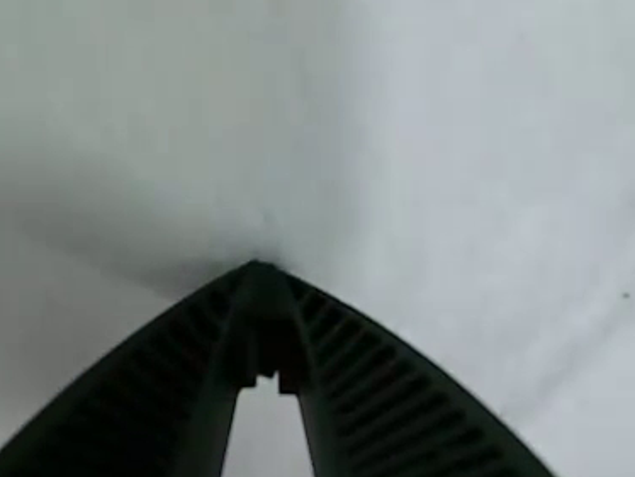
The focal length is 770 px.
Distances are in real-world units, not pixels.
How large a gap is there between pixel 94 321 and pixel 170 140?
0.04 meters

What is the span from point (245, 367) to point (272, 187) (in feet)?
0.11

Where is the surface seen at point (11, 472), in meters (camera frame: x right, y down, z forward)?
(-0.034, 0.026, 0.087)

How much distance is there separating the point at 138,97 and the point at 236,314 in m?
0.04

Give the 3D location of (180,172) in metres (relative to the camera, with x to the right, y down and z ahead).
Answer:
(-0.024, -0.012, 0.135)

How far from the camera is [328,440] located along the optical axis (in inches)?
3.75

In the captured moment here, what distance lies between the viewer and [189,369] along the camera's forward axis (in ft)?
0.34

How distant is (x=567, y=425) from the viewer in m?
0.17

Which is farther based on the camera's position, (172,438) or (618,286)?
(618,286)

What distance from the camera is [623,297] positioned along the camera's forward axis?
0.515 ft

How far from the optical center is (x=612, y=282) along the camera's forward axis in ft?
0.51

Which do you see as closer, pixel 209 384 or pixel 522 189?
pixel 209 384

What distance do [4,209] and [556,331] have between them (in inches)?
4.28

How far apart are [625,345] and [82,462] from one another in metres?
0.12

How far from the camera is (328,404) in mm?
99

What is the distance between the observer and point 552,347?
0.531 feet

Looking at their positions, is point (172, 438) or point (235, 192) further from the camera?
point (235, 192)

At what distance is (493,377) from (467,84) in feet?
0.21

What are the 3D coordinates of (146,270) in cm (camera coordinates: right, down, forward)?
(-3.2, 0.6, 14.6)

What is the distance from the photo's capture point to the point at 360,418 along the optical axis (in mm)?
97

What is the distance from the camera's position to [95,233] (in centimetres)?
14.0
